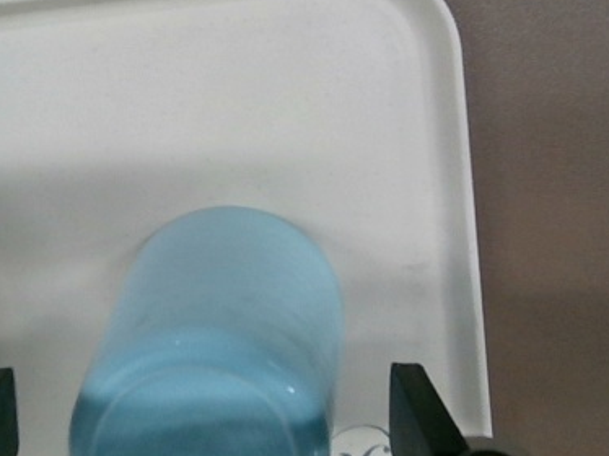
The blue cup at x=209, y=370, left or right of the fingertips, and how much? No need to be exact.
right: 3 millimetres

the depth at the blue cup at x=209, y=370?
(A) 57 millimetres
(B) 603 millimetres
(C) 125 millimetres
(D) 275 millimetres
(C)

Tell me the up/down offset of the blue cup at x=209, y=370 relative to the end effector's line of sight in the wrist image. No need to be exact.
up: 20 millimetres

